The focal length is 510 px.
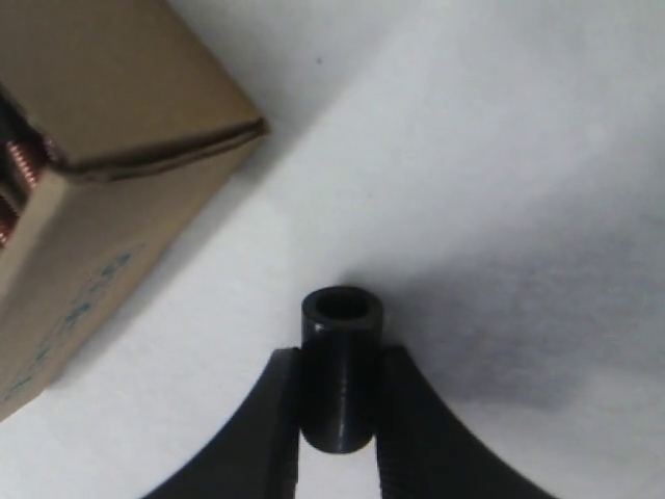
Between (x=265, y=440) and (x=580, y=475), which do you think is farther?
(x=580, y=475)

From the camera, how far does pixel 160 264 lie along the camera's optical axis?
0.468ft

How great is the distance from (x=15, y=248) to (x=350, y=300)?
65 mm

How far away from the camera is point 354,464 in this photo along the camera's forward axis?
0.13 metres

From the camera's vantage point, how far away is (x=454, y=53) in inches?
3.70

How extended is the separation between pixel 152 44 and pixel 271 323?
2.79 inches

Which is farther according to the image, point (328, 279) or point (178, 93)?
point (328, 279)

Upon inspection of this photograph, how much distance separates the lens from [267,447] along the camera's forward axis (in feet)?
0.26

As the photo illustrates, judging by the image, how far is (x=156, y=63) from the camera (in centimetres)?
9.3

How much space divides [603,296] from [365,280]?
0.156 ft

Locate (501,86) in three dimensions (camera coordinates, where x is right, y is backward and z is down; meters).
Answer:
(0.029, -0.092, -0.025)

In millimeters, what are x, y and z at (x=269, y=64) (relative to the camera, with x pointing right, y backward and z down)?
(-15, -111, -35)

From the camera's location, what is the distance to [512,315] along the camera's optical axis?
0.339 feet

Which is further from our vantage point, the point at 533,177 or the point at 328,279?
the point at 328,279

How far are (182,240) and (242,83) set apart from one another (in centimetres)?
4.6

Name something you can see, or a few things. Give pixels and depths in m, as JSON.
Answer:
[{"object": "cardboard box", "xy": [95, 208], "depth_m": 0.075}]

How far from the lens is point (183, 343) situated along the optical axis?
14.8 cm

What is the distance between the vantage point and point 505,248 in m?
0.10
